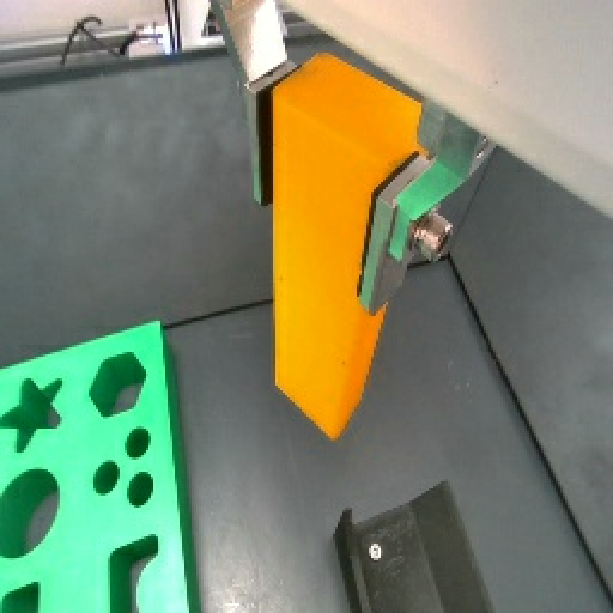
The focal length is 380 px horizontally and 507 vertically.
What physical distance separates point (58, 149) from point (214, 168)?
15.6 cm

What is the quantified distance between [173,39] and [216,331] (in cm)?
30.8

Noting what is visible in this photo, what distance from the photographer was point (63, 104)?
1.225ft

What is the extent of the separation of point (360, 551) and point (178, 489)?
6.60 inches

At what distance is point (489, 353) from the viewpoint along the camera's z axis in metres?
0.438

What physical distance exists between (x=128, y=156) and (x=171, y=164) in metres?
0.044

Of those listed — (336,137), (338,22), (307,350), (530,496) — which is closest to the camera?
(338,22)

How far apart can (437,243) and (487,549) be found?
0.329 metres

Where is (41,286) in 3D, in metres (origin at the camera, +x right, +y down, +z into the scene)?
(-0.278, -0.019, 0.401)

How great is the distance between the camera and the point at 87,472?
1.047 feet

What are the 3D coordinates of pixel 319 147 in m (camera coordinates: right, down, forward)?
(0.007, -0.040, 0.123)

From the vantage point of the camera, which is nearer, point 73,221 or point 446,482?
point 446,482

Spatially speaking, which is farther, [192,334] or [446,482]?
[192,334]

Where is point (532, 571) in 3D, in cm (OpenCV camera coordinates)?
(21.4, 18.0, 34.0)

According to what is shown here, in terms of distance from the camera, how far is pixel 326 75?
0.441 ft

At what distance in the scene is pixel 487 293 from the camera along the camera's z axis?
0.444 m

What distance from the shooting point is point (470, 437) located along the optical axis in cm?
39.3

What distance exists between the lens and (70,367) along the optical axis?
36.0 centimetres

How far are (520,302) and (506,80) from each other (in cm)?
40.9

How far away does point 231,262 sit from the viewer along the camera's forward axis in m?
0.437

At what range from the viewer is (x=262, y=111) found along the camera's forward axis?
132 mm

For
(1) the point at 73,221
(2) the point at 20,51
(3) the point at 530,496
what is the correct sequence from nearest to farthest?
1. (3) the point at 530,496
2. (1) the point at 73,221
3. (2) the point at 20,51

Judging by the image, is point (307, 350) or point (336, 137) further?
point (307, 350)
